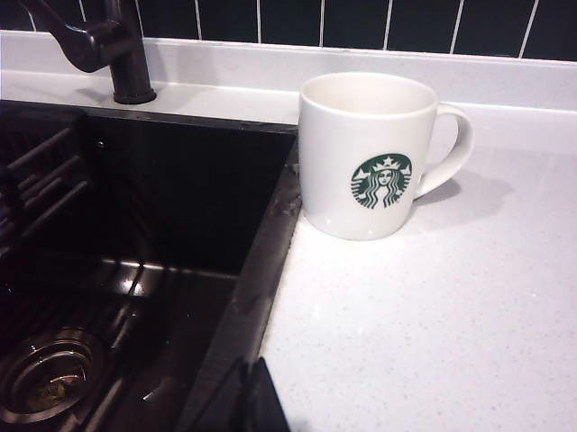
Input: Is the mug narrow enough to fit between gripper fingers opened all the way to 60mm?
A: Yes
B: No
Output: B
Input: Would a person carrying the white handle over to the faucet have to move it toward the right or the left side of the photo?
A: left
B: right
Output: A
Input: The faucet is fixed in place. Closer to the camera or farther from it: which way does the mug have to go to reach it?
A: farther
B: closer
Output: A
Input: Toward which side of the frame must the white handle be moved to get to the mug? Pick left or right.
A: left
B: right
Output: A
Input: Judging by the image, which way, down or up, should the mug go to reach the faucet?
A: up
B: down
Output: A
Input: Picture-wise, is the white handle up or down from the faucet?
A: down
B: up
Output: A
